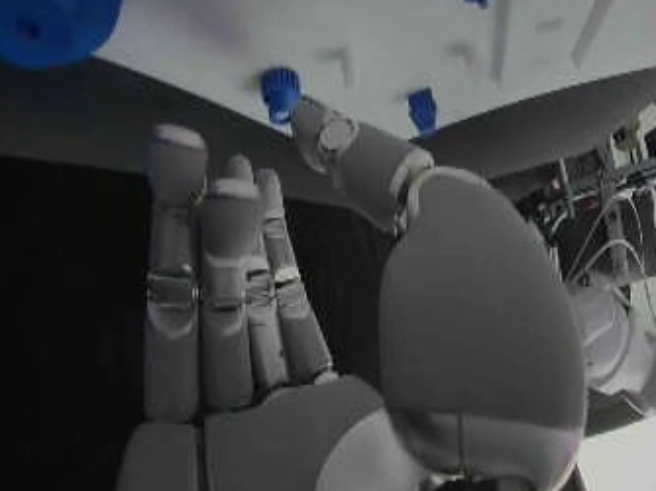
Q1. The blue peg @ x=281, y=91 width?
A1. approximately 2cm

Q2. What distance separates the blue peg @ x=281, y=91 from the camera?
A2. approximately 13cm

